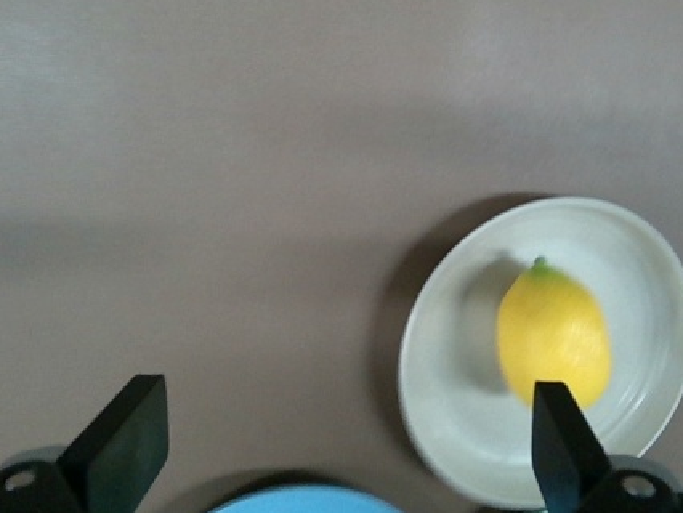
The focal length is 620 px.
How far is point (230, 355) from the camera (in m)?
0.359
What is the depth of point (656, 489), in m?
0.103
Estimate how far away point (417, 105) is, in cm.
36.7
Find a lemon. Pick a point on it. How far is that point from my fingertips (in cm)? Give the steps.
Where the fingertips would meet: at (350, 410), depth ≈ 16.4 cm
Lemon: at (550, 324), depth ≈ 33.8 cm
Forward = object depth - fingertip depth = 33.8 - 16.4 = 17.4 cm
Right of the fingertips ≈ 9.8 cm
Down from the fingertips ≈ 1.9 cm
Straight-line distance = √(forward² + right² + down²) = √(17.4² + 9.8² + 1.9²) = 20.1 cm
